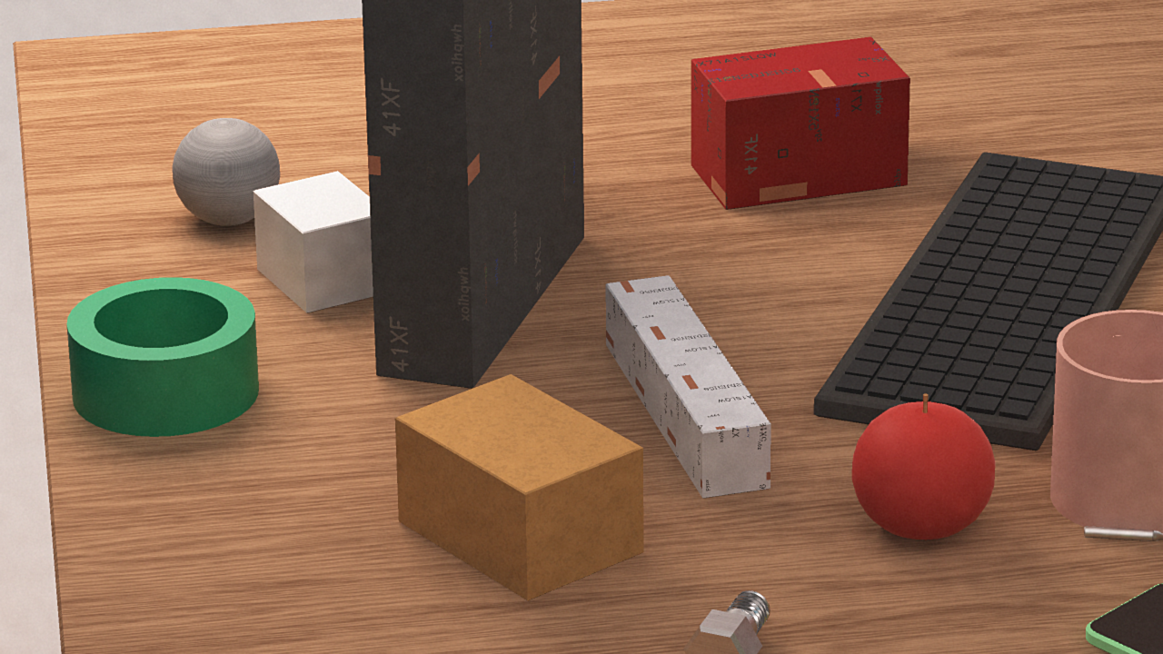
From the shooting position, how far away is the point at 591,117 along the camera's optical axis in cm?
269.6

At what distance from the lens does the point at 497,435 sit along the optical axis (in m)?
2.16

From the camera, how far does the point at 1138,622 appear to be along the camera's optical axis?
82.27 inches

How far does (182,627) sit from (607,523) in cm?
22.8

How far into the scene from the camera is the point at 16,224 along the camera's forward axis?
4117 millimetres

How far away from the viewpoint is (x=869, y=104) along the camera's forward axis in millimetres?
2560

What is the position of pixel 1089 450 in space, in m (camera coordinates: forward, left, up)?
(2.175, -0.269, -0.066)

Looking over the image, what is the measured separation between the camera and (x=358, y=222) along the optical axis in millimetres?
2432

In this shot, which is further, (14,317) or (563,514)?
(14,317)

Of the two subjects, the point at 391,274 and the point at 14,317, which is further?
the point at 14,317

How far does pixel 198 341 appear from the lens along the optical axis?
7.549 feet

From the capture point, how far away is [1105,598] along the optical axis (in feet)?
6.98

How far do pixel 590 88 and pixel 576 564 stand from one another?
0.66m

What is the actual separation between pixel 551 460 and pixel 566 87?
0.38m

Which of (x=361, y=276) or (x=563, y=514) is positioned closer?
(x=563, y=514)

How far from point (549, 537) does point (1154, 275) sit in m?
0.52

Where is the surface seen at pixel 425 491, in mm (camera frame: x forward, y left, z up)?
(2179, 83, -87)
